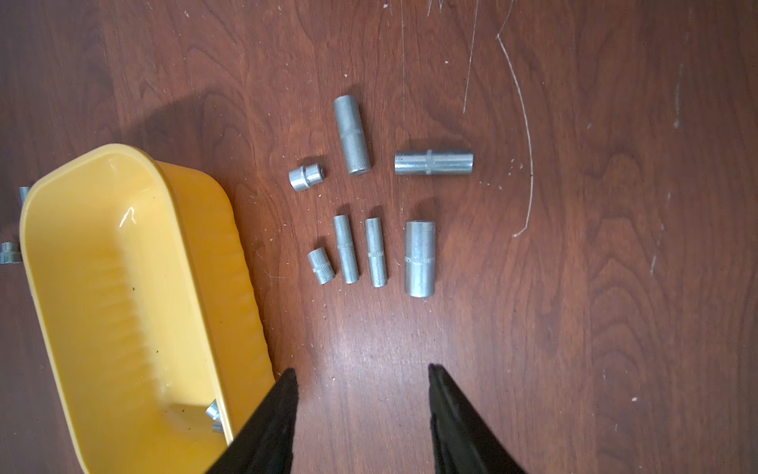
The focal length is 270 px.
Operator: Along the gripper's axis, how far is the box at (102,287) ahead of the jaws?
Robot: 0.135 metres
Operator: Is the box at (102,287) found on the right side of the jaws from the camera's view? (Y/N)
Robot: N
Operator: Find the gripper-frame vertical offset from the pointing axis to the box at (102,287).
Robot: down 0.064 metres
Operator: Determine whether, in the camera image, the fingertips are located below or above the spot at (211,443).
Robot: above
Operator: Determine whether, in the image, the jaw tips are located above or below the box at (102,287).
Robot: below
